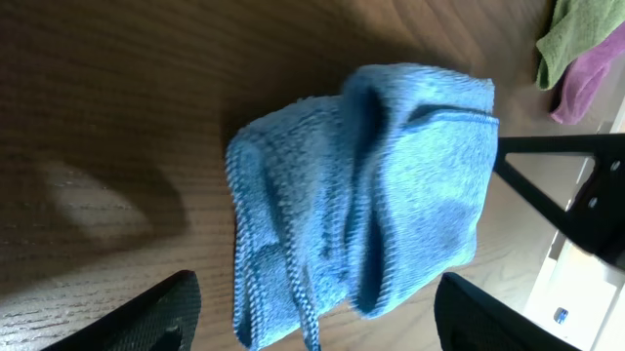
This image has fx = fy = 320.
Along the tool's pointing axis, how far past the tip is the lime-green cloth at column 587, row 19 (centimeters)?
27.4 centimeters

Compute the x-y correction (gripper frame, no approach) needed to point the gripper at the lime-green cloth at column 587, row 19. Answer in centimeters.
26.6 centimeters right / 7.5 centimeters up

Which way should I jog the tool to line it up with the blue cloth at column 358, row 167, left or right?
right

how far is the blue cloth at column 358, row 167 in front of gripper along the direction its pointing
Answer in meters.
0.041 meters

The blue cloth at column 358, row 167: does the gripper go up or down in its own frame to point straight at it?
up

